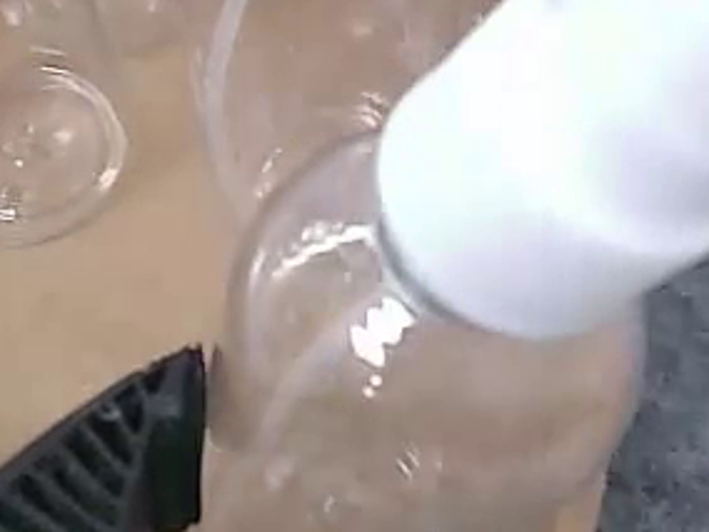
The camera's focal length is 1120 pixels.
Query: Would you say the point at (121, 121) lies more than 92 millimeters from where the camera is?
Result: yes
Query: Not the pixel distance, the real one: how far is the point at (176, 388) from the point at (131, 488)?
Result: around 13 millimeters
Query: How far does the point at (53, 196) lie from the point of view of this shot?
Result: around 220 millimeters
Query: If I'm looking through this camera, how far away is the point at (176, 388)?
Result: around 115 millimeters
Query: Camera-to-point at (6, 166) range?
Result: around 222 millimeters
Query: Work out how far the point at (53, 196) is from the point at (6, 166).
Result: around 12 millimeters
